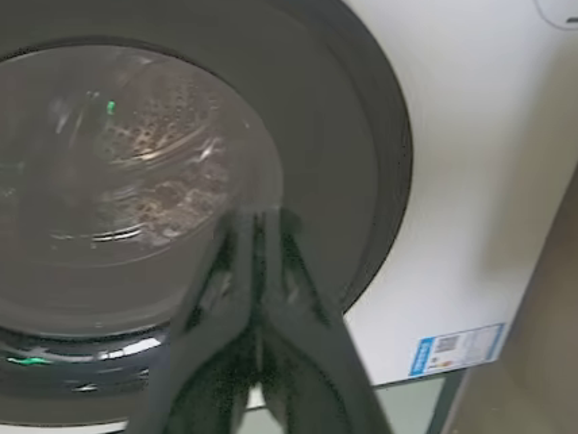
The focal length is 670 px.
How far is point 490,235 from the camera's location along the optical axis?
2.067ft

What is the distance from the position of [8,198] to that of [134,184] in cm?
9.3

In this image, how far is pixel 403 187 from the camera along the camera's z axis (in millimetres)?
526

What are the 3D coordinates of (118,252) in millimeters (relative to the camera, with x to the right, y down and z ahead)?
(-144, 28, 559)

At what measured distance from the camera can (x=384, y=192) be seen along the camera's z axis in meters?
0.530

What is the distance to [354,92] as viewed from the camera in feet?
1.503

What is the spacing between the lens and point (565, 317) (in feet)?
2.415

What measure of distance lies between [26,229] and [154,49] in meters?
0.195

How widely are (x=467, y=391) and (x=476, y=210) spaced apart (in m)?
0.356

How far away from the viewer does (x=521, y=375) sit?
0.802m

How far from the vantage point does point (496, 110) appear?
0.536 meters

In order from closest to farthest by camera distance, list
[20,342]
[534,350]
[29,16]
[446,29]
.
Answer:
[29,16] < [446,29] < [20,342] < [534,350]

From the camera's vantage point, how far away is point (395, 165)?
50.9 centimetres

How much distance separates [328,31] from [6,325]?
14.10 inches

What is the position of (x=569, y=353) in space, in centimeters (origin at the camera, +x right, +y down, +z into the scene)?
(28.6, 13.7, 73.0)

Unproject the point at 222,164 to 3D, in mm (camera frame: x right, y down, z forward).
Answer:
(-54, -42, 524)

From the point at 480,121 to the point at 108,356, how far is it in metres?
0.376

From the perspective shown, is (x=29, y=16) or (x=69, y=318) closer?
(x=29, y=16)

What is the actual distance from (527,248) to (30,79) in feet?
1.540

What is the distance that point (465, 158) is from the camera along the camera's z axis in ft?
1.840

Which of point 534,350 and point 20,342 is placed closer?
point 20,342

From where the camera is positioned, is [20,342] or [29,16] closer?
[29,16]

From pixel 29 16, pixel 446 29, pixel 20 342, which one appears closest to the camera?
pixel 29 16
